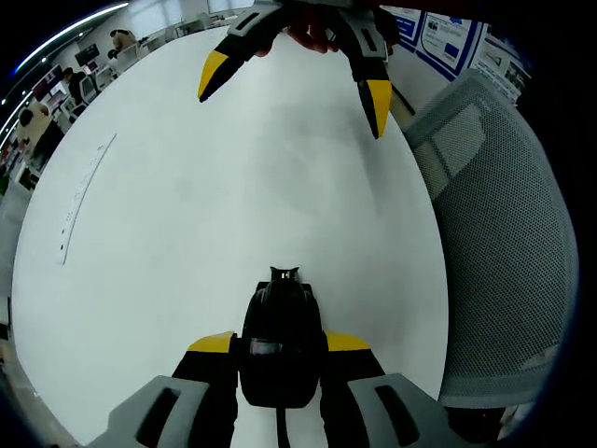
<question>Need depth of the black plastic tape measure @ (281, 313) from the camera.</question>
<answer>97 millimeters.</answer>
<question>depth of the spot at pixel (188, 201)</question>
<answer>214 millimeters.</answer>
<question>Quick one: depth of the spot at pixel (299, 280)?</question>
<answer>184 millimeters.</answer>
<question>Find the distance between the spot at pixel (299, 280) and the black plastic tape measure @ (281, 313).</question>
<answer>88 millimeters.</answer>
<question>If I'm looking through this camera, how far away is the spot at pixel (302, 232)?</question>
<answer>201 millimeters.</answer>
